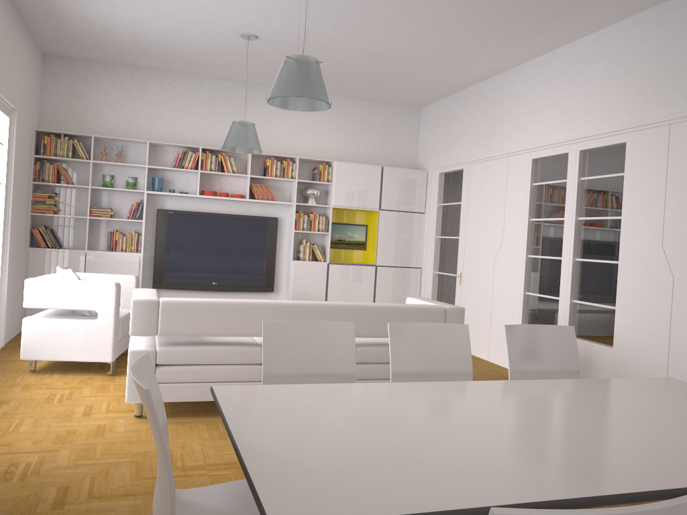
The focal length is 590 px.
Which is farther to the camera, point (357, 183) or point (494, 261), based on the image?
point (357, 183)

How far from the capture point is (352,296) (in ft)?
28.4

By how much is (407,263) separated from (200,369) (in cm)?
510

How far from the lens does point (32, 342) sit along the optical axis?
17.1ft

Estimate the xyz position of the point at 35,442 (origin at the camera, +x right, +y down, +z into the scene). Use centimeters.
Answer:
(-187, 120, 361)

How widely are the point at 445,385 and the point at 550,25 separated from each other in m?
4.31

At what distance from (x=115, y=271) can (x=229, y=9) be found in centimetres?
371

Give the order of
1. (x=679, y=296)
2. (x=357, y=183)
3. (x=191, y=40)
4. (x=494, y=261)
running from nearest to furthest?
(x=679, y=296), (x=191, y=40), (x=494, y=261), (x=357, y=183)

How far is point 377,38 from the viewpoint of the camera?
629 cm

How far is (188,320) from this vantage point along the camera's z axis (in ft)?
13.9

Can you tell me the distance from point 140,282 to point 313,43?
12.3ft

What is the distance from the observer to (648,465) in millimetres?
1785

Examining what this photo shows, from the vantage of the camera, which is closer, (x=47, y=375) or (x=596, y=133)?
(x=47, y=375)

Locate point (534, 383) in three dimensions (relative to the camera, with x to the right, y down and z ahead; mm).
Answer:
(904, 655, 2818)

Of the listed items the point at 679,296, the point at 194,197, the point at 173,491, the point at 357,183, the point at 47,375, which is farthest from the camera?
the point at 357,183

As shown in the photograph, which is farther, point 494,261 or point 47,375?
point 494,261

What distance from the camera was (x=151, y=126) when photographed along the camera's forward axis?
26.5 feet

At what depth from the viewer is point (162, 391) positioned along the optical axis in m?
4.19

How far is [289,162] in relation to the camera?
27.6 ft

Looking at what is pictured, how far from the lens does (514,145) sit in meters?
6.91

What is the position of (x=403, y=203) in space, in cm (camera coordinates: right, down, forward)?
(90, -62, 888)

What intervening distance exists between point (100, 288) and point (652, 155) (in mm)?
4896

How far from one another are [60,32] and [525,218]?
5.65 meters
